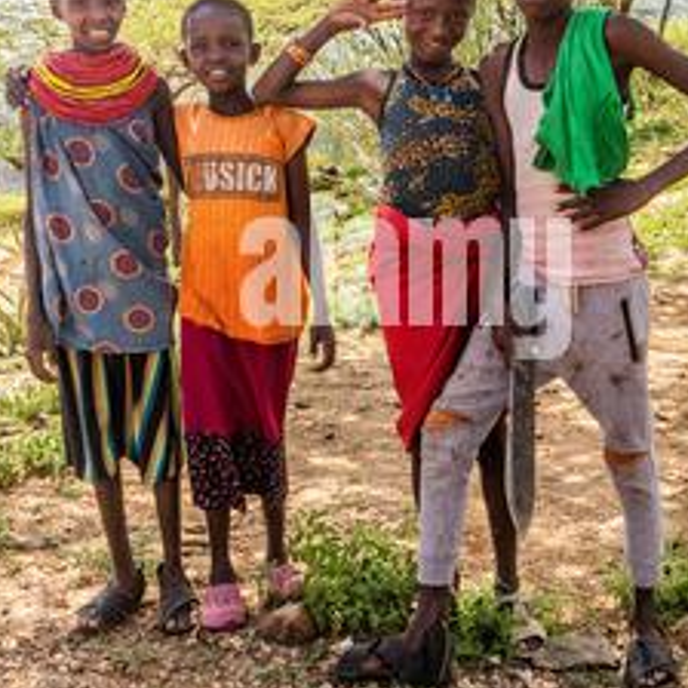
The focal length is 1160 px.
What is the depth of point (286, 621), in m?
3.126
